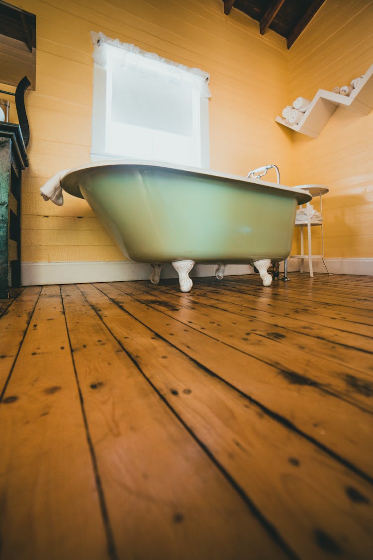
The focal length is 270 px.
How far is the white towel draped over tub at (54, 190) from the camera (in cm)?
164.6
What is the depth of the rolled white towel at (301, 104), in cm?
312.1
